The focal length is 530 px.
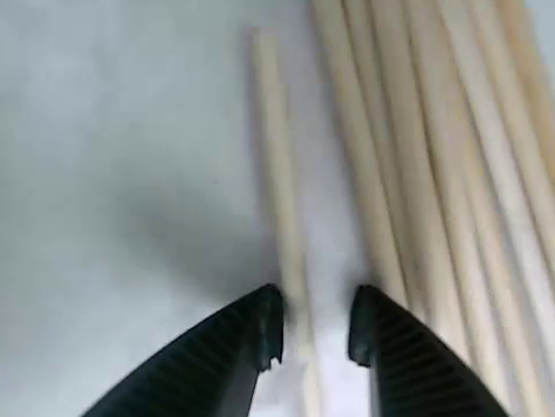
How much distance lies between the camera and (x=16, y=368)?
14.6 centimetres

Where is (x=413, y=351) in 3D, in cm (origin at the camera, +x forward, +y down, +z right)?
(10.4, 2.9, 2.7)

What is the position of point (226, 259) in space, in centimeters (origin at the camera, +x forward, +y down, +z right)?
(14.0, 1.3, -1.3)

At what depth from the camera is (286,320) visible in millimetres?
142

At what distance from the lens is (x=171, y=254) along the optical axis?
5.47 inches

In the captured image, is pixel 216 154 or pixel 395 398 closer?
pixel 395 398

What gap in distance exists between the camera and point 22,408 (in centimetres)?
14.9

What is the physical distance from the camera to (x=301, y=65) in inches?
5.06

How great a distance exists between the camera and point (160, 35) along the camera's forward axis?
0.126 m

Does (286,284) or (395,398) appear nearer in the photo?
(395,398)

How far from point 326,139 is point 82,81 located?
2.34 inches

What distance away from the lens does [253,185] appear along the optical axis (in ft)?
0.443

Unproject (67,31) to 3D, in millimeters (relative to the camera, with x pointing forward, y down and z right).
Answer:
(125, -41, -48)

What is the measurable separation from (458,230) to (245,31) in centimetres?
7.2

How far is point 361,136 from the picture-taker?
0.129m

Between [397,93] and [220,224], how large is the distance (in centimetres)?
5.5

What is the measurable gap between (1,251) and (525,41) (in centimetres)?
13.8

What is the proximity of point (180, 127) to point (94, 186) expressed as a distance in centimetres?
2.6

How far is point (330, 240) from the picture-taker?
13.9cm

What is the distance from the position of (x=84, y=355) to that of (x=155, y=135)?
0.063 metres

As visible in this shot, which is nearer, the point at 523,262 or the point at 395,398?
the point at 395,398
